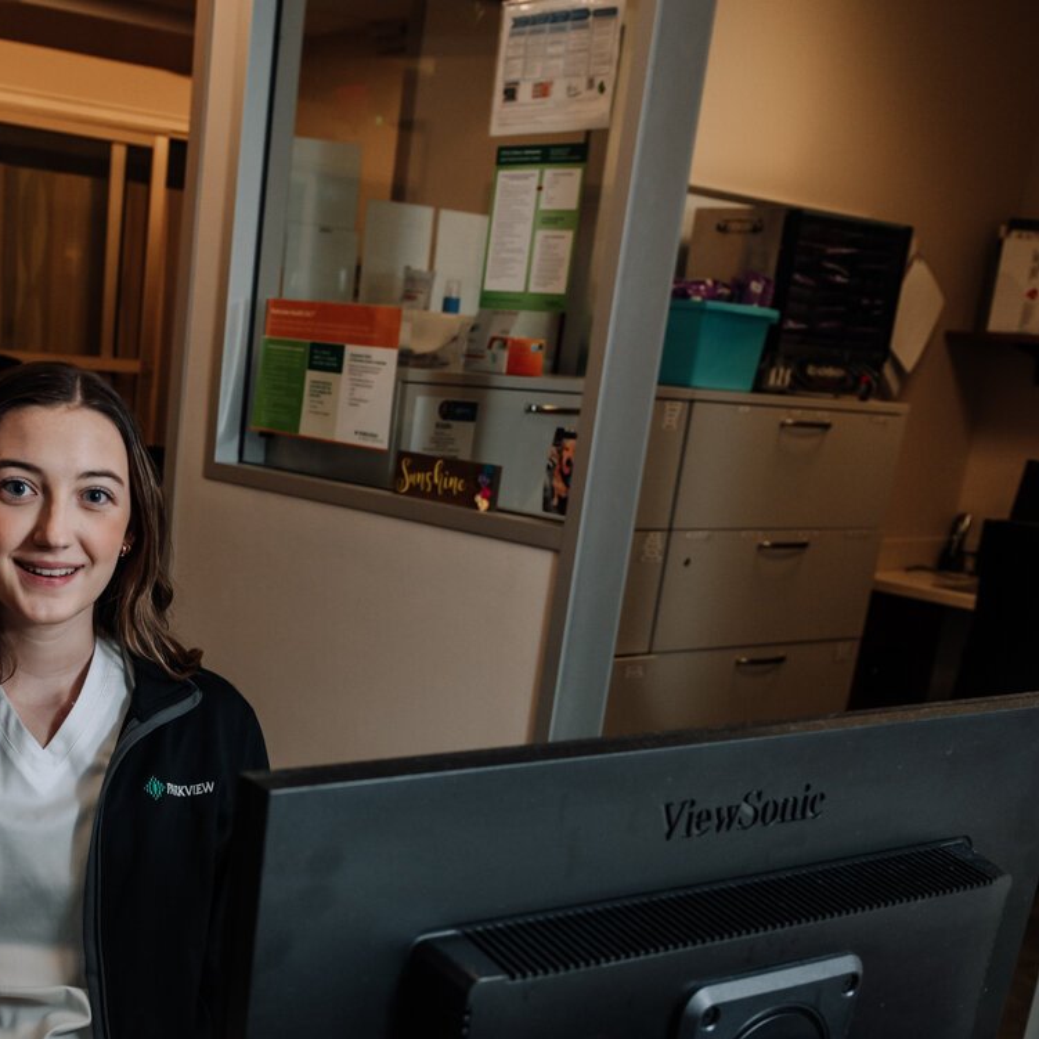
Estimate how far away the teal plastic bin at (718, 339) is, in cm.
369.5
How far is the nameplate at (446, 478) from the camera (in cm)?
279.9
